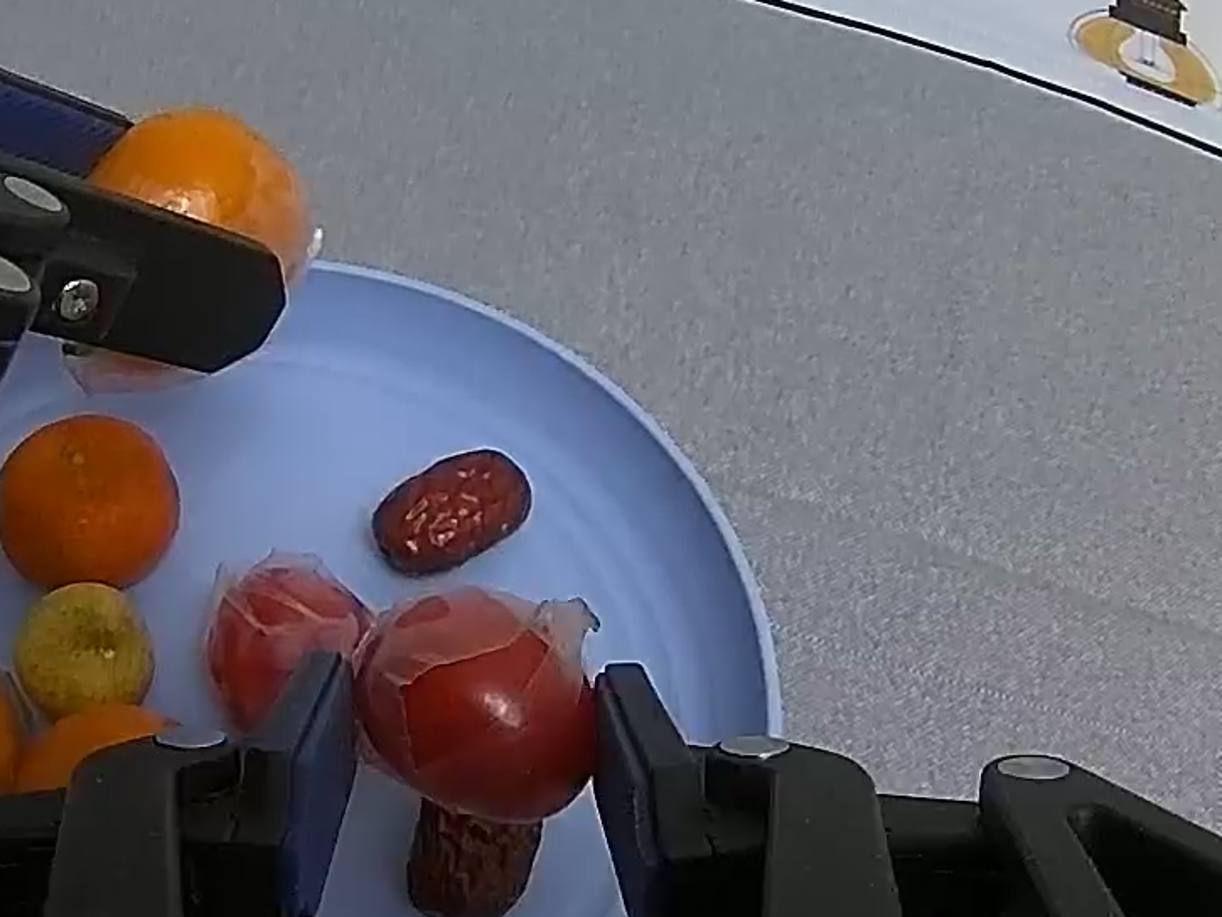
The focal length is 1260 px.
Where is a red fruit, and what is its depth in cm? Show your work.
Pixel: (285, 605)
Endpoints: (211, 680), (338, 580)
Size in the image = sqrt((338 - 211)**2 + (680 - 580)**2) = 162 px
True size ~ 3.0 cm
Depth = focal length * true size / size in the image = 1260 * 3.0 / 162 = 23.3 cm
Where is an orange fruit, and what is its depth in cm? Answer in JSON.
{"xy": [88, 491], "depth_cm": 23.4}
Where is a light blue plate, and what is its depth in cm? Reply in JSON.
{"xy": [380, 378], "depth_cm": 27.9}
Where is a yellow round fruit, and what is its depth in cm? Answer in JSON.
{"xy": [80, 651], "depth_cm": 21.6}
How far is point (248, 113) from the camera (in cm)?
35.6
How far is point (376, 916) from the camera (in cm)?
20.9
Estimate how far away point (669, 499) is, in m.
0.251
